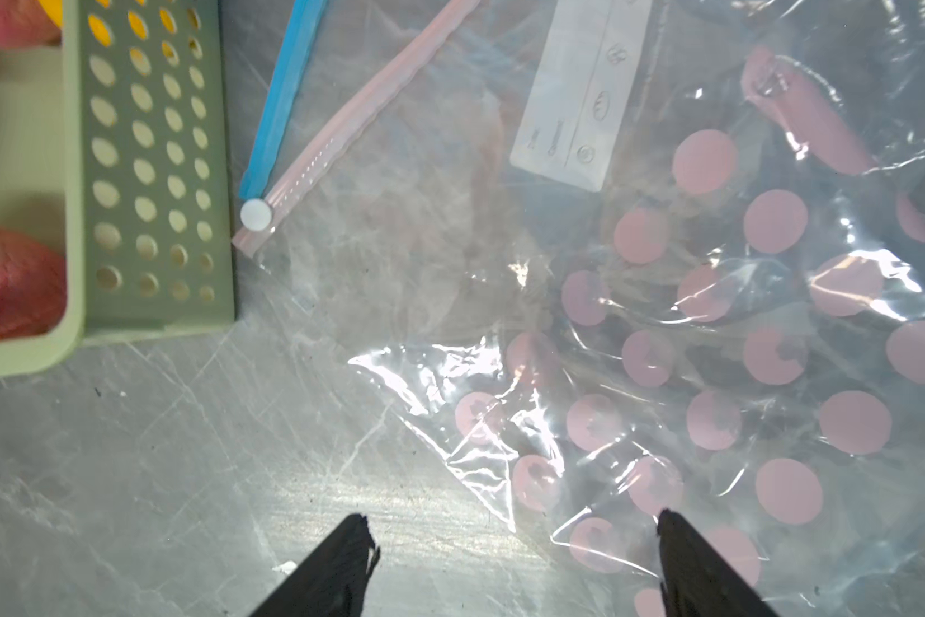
Work out how the tool tip must move in its own frame to touch the green basket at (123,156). Measure in cm. Answer: left by 15.1 cm; up by 7.6 cm; forward by 9.1 cm
